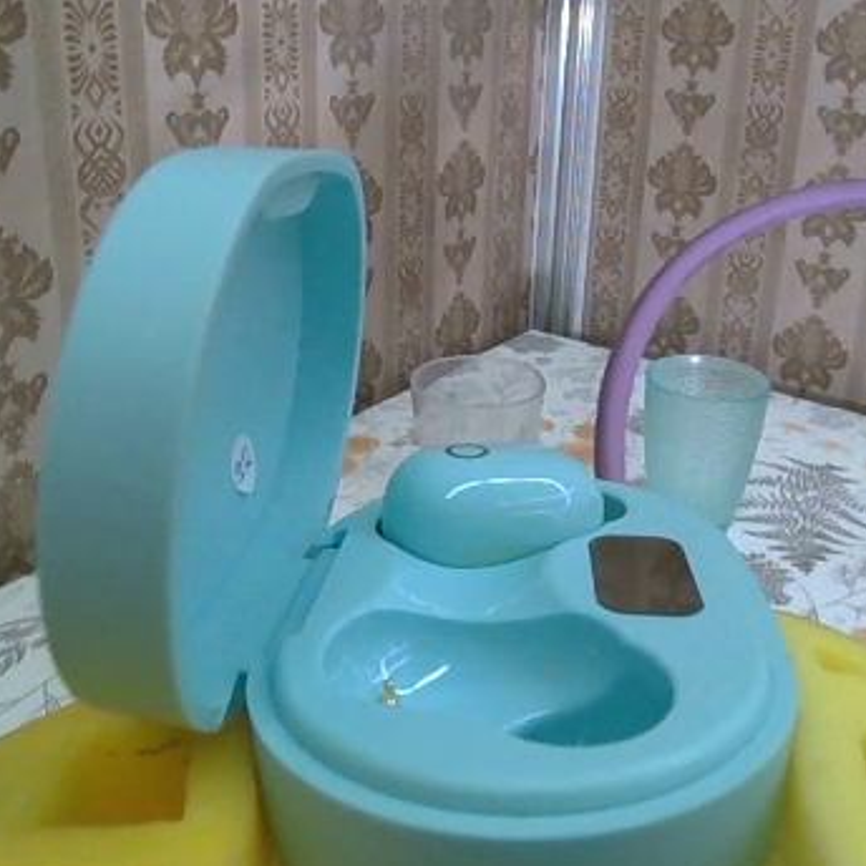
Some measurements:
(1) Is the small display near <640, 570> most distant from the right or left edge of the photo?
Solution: left
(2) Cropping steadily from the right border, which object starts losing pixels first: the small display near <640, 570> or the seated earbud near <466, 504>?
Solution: the small display
